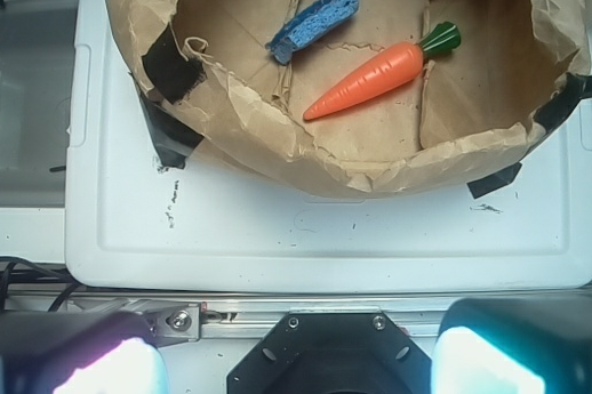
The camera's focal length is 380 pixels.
Which object lies further away from the lens, the carrot or the grey sink basin? Answer in a sentence.
The grey sink basin is further.
To grasp the carrot, what opening width is needed? Tell me briefly.
Around 0.027 metres, I'd say.
So how far is the white plastic lid at (x=326, y=231) from the grey sink basin at (x=0, y=117)? Tell me briefly.
About 0.308 metres.
Estimate the distance that separates the carrot at (x=374, y=79) and the blue sponge at (x=312, y=23). Tell me briefly.
About 0.058 metres.
Could you tell me how long the carrot is in the real world? Answer in a sentence.
It's 0.124 metres long.
